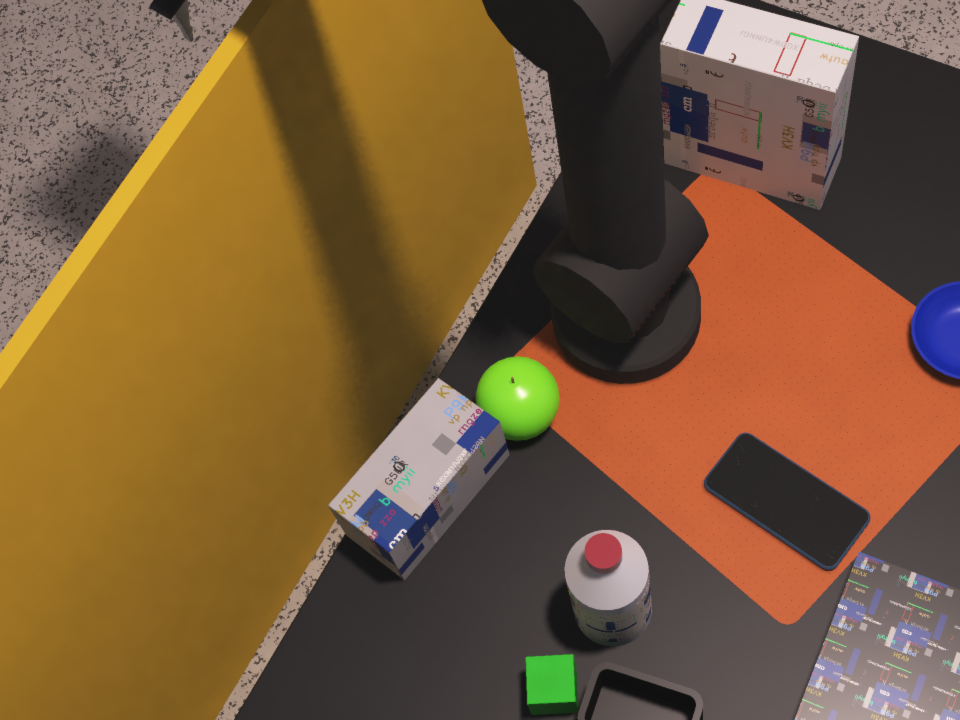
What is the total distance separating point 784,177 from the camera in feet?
4.99

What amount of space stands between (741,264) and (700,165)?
112mm

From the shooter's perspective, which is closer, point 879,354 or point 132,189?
point 132,189

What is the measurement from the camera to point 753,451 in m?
1.44

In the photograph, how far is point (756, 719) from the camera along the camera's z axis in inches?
52.82

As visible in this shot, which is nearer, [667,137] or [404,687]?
[404,687]

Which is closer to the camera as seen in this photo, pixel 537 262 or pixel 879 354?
pixel 537 262

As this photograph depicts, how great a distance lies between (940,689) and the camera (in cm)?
130.7

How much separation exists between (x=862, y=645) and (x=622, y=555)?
23.7cm

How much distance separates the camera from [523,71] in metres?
2.42

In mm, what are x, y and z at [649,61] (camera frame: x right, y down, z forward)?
(120, -211, 1107)

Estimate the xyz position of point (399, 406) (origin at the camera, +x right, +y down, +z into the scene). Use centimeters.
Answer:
(-11.2, 6.5, 217.9)

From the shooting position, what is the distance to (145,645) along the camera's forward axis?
5.772 ft

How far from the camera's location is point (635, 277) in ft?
4.43

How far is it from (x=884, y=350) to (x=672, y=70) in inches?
12.96

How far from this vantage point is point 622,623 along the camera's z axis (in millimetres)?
1325

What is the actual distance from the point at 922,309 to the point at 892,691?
36.7 centimetres
